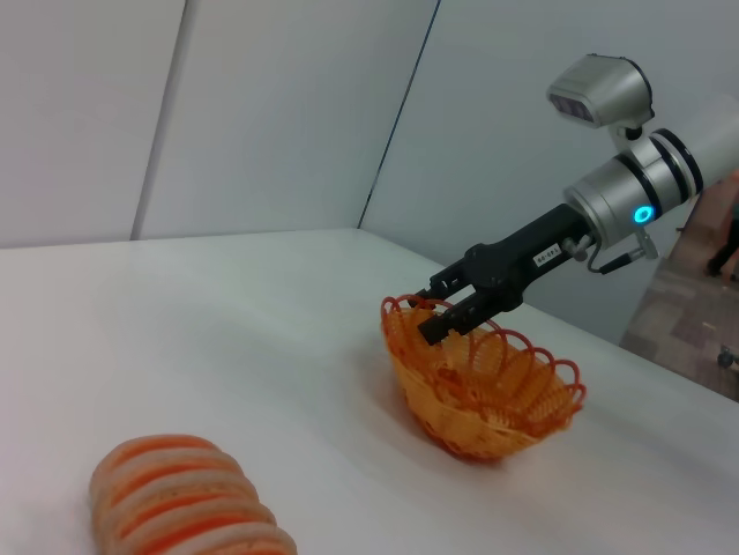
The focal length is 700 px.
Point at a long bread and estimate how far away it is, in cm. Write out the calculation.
Pixel: (184, 503)
Edges: (89, 494), (258, 494)
Span in pixels = 258 - 89 = 169 px
Physical span ≈ 6.2 cm
Distance from the camera = focal length * physical span / span in pixels = 700 * 6.2 / 169 = 25.7 cm
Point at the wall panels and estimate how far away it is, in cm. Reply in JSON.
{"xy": [289, 103], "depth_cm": 70.4}
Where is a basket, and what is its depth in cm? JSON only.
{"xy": [485, 386], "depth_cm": 48.9}
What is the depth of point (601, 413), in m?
0.58
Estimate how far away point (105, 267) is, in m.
0.52
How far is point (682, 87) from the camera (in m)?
0.77
